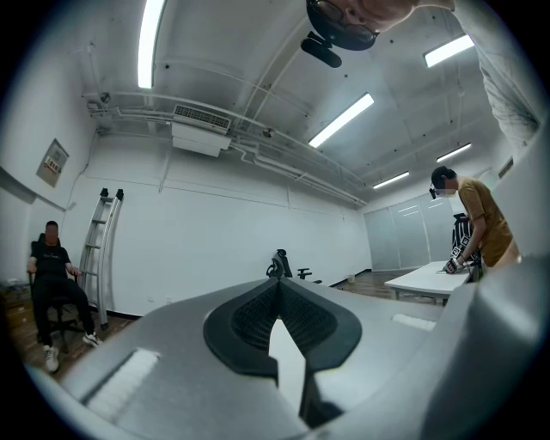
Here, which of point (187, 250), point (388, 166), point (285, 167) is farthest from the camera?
point (388, 166)

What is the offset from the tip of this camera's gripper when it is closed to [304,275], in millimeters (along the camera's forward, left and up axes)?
(7637, -1467, -3404)

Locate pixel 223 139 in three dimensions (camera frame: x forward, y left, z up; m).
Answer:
(6.454, 3.361, 4.690)

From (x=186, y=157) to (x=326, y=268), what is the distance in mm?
14602

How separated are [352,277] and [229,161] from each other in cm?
1587.9

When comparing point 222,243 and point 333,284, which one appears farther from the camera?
point 333,284

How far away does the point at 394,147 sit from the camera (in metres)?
10.003

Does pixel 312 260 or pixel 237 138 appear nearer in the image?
pixel 237 138

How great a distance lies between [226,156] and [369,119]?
1183.1 centimetres

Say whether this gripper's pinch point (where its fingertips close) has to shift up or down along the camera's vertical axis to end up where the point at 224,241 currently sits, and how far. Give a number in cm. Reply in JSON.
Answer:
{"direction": "down", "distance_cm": 124.8}

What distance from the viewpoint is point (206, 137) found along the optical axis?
607.8cm

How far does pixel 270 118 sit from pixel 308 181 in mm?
5896

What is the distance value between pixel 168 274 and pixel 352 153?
58.711 feet

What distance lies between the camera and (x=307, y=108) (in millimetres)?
7216

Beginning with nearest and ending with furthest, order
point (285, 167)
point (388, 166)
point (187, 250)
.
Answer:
point (187, 250), point (285, 167), point (388, 166)

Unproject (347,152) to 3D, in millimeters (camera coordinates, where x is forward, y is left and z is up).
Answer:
(11694, -6849, 7034)

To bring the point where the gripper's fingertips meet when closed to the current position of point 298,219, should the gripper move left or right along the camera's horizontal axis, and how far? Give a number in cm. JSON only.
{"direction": "right", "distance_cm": 150.6}

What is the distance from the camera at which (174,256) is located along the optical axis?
5.716m

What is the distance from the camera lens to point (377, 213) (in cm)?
1548.8

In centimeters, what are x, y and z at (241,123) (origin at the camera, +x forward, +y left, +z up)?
(701.2, 251.0, 623.8)

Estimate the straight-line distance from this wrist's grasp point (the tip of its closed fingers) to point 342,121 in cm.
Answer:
804.0

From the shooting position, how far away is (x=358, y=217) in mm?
17835

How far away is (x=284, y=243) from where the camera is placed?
973.3 cm

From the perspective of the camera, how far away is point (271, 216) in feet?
31.926

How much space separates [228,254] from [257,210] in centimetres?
370.6

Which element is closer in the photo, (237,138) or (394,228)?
(237,138)

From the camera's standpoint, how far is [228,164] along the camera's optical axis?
8.868m
